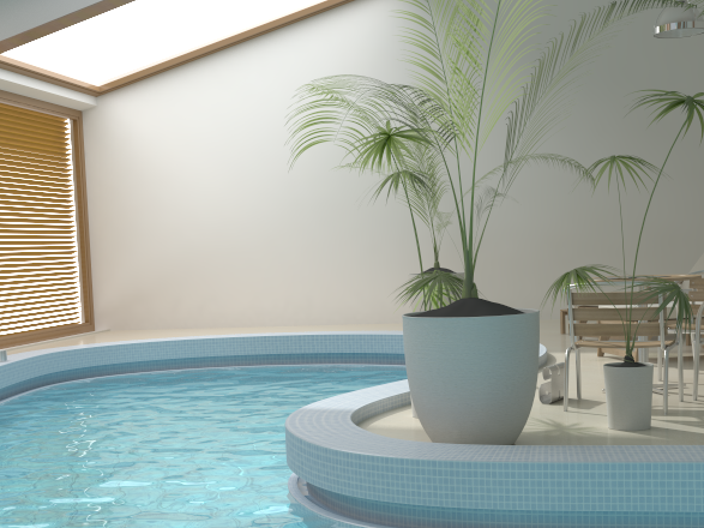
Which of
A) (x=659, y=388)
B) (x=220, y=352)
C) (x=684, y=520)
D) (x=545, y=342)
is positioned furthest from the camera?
(x=220, y=352)

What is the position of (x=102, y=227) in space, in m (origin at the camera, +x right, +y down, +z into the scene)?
(-3.42, -0.50, 14.45)

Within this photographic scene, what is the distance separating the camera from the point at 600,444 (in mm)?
5100

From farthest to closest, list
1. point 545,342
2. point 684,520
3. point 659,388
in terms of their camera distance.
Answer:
point 545,342, point 659,388, point 684,520

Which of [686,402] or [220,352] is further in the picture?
[220,352]

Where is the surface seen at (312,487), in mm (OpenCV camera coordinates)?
(-199, 1132, 5318)

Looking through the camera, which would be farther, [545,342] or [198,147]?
[198,147]

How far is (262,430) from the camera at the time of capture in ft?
24.1

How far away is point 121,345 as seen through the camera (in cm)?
1116

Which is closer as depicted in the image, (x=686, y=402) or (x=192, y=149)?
(x=686, y=402)

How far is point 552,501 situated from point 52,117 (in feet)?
37.1

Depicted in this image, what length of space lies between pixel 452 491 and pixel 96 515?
178 cm

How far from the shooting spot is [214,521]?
4857 millimetres

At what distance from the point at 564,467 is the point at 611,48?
9.65 metres

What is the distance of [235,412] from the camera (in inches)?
325

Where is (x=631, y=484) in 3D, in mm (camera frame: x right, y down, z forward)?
(1123, 887, 4308)

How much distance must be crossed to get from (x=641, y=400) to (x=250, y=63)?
9.59 m

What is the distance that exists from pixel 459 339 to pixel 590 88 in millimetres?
8936

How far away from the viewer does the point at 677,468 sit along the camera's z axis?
14.0ft

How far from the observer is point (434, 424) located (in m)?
5.06

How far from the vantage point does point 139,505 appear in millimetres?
5210

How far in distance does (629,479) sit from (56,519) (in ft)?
8.69

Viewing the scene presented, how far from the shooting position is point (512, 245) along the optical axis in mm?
13383
